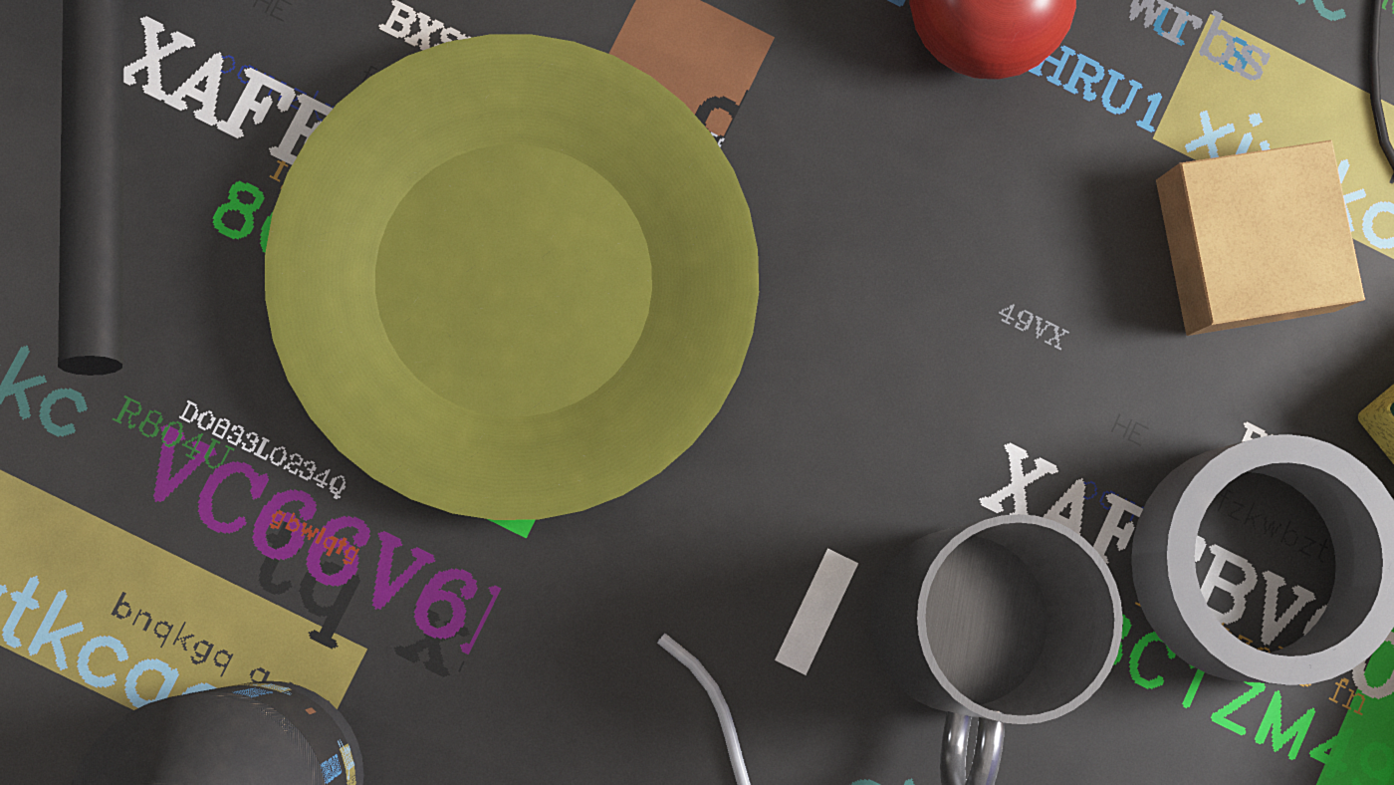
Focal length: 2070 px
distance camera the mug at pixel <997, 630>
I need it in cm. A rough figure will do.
84 centimeters

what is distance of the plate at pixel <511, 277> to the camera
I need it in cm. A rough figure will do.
84 centimeters

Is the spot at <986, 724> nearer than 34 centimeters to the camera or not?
no

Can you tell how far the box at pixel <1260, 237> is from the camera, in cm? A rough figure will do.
84 centimeters

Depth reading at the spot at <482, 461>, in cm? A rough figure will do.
83 centimeters

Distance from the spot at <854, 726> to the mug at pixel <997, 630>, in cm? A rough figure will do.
7 centimeters

